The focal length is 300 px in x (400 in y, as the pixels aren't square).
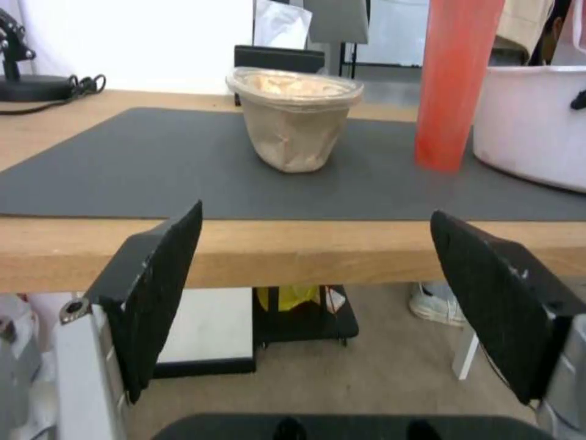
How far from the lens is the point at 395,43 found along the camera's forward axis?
257.4 cm

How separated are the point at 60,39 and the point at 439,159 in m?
0.855

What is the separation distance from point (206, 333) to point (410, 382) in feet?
2.446

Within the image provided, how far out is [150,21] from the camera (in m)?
0.711

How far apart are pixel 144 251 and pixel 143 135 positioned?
1.157ft

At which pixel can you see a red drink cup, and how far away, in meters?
[455,80], 0.315 meters

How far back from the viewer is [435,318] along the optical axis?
131.5 centimetres

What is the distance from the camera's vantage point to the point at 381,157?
1.271ft

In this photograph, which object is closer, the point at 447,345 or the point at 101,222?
the point at 101,222

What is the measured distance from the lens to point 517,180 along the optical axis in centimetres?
34.4

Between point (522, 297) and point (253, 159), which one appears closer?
point (522, 297)

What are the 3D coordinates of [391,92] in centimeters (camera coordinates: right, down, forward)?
(95.6, -92.7, 281.1)

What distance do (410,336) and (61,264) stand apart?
128.5 centimetres

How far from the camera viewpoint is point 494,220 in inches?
10.09

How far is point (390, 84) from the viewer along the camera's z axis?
278.5 centimetres

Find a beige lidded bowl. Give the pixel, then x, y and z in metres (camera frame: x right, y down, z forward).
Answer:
(293, 116), at (0.001, -0.070, 0.260)

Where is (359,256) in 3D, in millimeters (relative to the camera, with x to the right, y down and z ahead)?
(48, 19, 211)

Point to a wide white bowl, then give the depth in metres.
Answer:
[531,129], 0.325 metres

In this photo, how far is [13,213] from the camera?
0.215 meters

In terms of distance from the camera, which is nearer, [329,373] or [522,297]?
[522,297]
